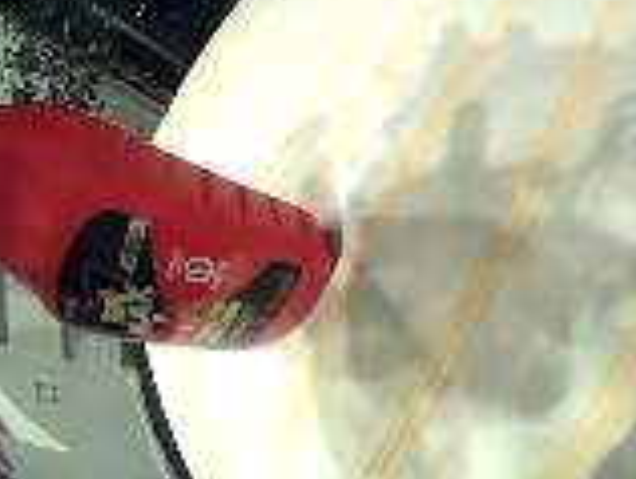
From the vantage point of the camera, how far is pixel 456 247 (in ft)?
0.384

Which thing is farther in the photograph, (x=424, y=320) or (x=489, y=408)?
(x=424, y=320)

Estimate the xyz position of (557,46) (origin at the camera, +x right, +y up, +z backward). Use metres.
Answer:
(0.104, 0.102, -0.102)

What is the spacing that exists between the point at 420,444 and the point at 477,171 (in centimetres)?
12.3

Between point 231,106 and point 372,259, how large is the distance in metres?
0.334

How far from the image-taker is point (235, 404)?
0.223 m

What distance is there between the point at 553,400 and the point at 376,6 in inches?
12.39

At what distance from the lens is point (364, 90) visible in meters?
0.197

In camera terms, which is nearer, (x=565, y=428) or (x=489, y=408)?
(x=565, y=428)

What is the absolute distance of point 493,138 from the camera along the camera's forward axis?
116mm

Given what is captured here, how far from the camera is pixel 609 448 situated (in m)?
0.054

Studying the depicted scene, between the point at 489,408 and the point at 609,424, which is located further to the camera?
the point at 489,408

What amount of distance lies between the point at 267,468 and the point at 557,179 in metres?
0.240

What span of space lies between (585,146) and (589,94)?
0.029 meters

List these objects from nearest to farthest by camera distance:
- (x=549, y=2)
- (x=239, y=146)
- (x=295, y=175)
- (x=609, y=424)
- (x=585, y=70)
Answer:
(x=609, y=424) < (x=585, y=70) < (x=549, y=2) < (x=295, y=175) < (x=239, y=146)

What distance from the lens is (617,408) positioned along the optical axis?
5.6 cm

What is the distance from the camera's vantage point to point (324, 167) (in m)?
0.201

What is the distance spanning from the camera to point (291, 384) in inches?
6.98

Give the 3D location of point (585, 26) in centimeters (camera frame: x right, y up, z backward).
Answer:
(11.8, 11.6, -9.1)

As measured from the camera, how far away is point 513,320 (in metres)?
0.092

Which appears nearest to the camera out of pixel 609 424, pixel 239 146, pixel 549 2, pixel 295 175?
pixel 609 424

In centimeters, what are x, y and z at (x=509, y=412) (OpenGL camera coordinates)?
(6.1, -6.5, -8.5)

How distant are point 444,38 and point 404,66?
0.103 feet
